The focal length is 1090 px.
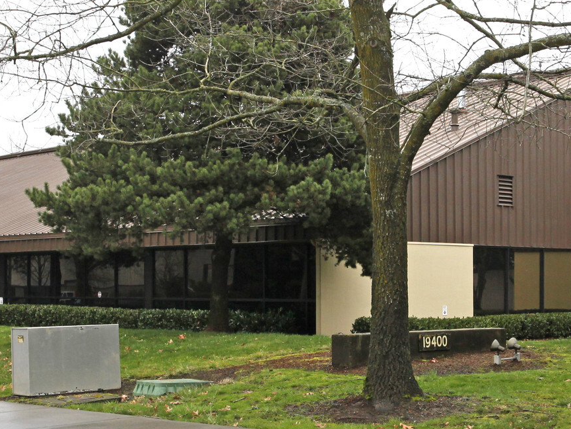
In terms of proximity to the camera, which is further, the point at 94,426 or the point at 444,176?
the point at 444,176

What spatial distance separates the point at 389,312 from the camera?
12287 millimetres

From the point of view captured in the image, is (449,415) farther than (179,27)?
No

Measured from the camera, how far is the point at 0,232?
3203 cm

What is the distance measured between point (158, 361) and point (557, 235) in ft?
48.8

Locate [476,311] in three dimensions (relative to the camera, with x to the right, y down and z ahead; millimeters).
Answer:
(4835, 2446, 27852)

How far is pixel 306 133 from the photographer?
2128 cm

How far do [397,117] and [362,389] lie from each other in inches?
143

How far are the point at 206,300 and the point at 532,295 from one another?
29.4ft

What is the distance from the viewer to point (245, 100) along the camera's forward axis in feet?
48.4

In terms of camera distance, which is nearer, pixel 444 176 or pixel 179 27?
pixel 179 27

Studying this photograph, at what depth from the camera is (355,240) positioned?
22.0 m

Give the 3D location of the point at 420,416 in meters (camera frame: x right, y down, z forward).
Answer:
(1.44, 2.15, 11.82)

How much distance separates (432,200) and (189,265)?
21.1 feet

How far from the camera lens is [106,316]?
2673 centimetres

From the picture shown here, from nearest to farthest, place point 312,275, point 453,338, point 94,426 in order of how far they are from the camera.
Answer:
point 94,426
point 453,338
point 312,275

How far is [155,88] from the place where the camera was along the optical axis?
47.1ft

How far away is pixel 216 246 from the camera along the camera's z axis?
23940 mm

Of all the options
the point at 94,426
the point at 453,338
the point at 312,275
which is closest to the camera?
the point at 94,426

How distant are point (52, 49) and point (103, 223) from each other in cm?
950

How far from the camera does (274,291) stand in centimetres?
2616

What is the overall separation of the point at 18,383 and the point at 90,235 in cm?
734

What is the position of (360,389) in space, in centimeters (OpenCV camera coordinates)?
(93, 219, 1384)
